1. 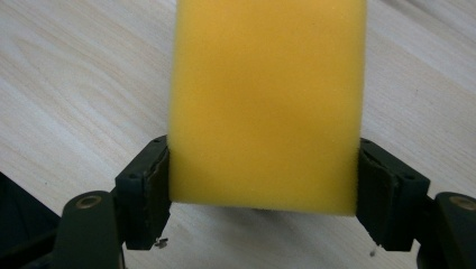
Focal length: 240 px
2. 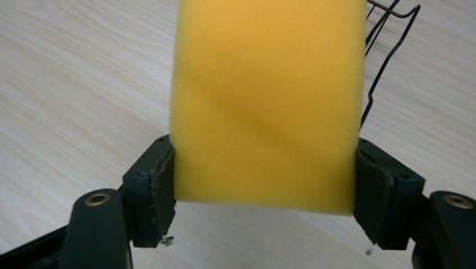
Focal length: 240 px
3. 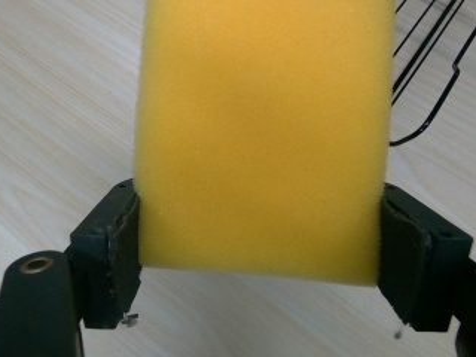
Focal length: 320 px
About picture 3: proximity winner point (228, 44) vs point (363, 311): Point (228, 44)
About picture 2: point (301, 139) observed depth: 8.2 centimeters
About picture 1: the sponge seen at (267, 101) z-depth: 8.2 centimeters
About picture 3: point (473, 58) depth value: 28.4 centimeters
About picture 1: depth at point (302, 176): 8.2 centimeters
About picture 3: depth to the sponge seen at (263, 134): 8.2 centimeters
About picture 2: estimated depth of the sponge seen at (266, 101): 8.2 centimeters
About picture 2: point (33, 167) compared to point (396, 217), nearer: Point (396, 217)
